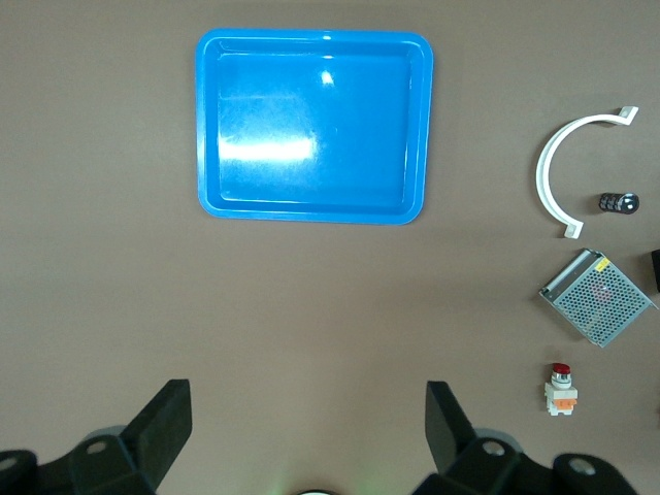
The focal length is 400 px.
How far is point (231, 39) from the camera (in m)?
0.55
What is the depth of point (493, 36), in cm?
56.5
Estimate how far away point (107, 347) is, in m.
0.67
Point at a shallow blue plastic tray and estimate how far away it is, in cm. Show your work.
Position in the image: (312, 118)
Edge pixels: (197, 123), (427, 129)
Apparent span = √((427 - 197)² + (129 - 123)²) = 230 px
Actual span ≈ 33.0 cm
Depth = focal length · actual span / apparent span = 400 · 33.0 / 230 = 57.4 cm
